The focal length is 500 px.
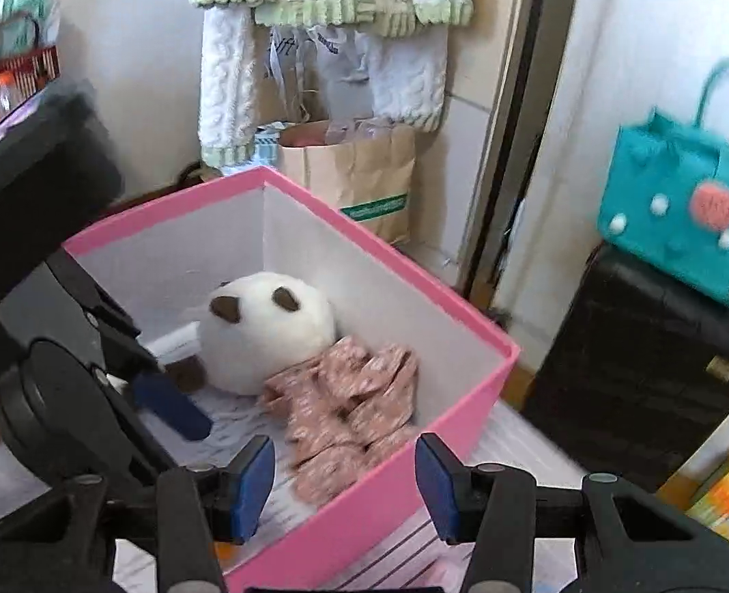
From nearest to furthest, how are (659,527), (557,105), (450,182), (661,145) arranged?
(659,527) < (661,145) < (557,105) < (450,182)

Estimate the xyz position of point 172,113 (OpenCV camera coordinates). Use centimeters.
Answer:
(-57.2, -56.3, 139.5)

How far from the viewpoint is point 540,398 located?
937 millimetres

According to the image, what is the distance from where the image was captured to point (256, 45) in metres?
0.867

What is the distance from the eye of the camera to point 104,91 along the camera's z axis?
1.205 m

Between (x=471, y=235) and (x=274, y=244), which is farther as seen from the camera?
(x=471, y=235)

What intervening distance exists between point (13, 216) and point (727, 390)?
2.942 feet

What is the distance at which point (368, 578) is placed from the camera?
0.240m

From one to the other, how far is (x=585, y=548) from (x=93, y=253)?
0.923 ft

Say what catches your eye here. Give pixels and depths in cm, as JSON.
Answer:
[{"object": "black suitcase", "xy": [651, 372], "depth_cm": 74.6}, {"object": "plush", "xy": [269, 341], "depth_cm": 28.3}, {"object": "teal bag", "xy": [699, 215], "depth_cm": 62.3}]

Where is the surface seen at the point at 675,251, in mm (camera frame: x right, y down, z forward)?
(487, -79, 690)

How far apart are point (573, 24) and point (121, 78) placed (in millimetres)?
1153

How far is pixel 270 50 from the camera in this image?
51.55 inches

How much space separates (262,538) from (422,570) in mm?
88

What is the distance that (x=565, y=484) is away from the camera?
11.46 inches

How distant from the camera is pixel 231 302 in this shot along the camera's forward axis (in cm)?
28.4

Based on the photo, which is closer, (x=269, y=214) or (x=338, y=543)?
(x=338, y=543)

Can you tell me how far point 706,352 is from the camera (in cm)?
66.8
